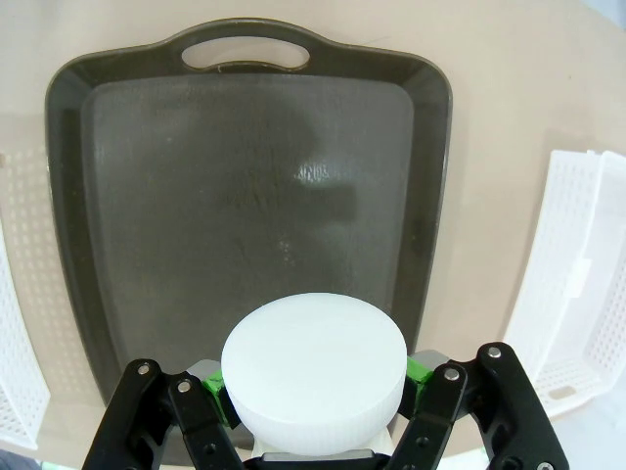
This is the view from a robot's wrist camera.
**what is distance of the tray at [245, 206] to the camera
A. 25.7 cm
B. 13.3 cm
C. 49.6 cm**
A

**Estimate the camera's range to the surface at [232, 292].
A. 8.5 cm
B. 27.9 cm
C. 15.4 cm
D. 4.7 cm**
B

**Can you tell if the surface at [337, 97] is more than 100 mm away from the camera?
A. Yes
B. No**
A

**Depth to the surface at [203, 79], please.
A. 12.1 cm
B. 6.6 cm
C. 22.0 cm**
C

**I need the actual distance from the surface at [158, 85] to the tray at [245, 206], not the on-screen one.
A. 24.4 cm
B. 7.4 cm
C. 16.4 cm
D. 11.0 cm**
D

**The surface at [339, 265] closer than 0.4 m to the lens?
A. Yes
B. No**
A

